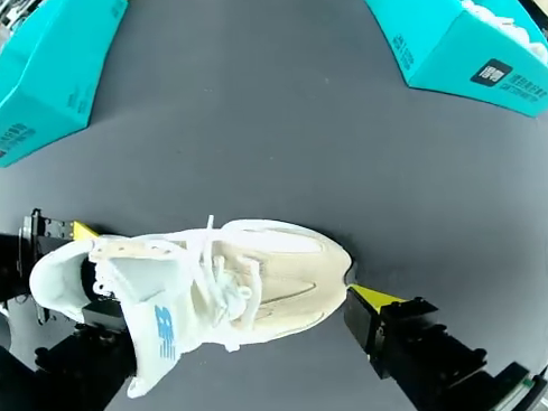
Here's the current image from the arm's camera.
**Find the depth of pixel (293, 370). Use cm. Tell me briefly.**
Depth: 20.8 centimetres.

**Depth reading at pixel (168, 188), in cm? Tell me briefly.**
Looks like 23.0 centimetres.

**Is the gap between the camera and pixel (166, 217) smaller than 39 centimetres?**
Yes.

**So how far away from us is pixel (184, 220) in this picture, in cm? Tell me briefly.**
The depth is 22.7 centimetres.

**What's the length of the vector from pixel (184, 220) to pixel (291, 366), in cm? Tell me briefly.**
About 19.4 centimetres, straight-line.

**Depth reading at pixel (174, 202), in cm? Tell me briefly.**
22.9 centimetres.

